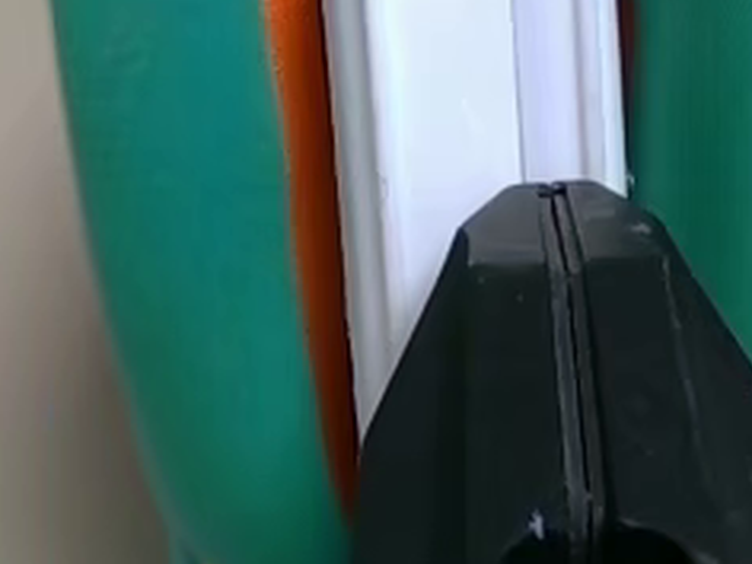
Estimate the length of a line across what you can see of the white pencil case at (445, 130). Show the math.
Real span: about 2.8 cm
Endpoints: (335, 139), (621, 117)
Span in the image = sqrt((621 - 335)^2 + (139 - 117)^2) = 287 px
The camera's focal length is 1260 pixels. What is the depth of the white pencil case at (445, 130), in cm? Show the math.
Depth = focal length * real span / span in the image = 1260 * 2.8 / 287 = 12.3 cm
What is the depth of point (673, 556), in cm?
7.6
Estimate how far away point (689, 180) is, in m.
0.130
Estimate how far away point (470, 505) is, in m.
0.080
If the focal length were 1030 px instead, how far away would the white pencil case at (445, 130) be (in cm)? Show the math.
Depth = focal length * real span / span in the image = 1030 * 2.8 / 287 = 10.0 cm
